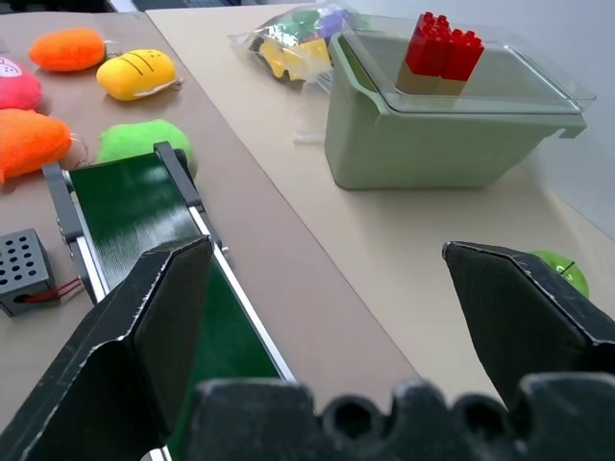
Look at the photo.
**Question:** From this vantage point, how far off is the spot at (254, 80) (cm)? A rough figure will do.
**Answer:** 60 cm

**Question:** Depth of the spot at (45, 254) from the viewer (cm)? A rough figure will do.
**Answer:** 33 cm

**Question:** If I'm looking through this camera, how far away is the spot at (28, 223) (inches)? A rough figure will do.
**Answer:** 14 in

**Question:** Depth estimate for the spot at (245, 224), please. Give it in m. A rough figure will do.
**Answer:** 0.42 m

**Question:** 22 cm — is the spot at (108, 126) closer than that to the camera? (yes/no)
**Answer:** No

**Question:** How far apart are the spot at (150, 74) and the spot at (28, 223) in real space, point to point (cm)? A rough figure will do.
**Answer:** 25 cm

